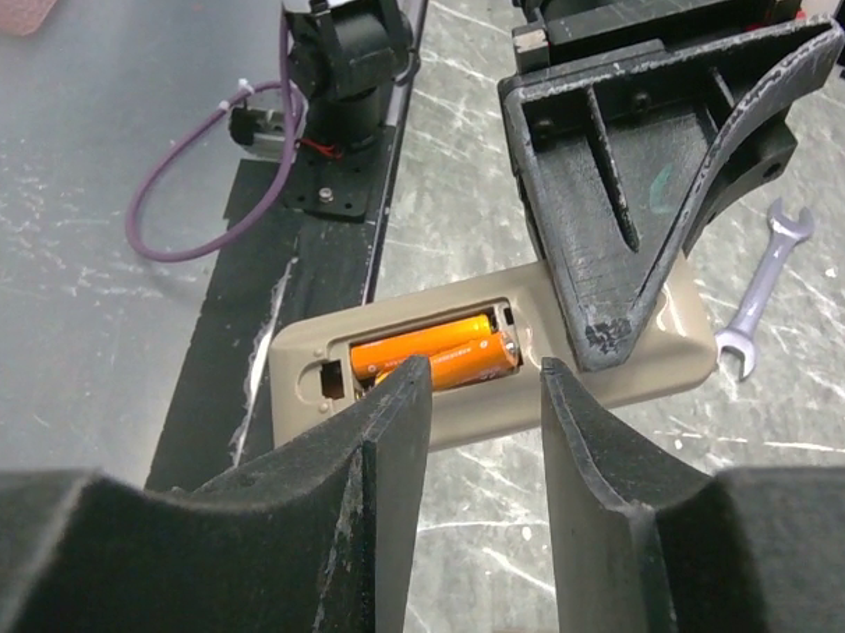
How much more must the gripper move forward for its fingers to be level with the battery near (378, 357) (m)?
The battery near (378, 357) is 0.018 m ahead.
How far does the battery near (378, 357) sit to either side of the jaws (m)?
0.031 m to the left, approximately.
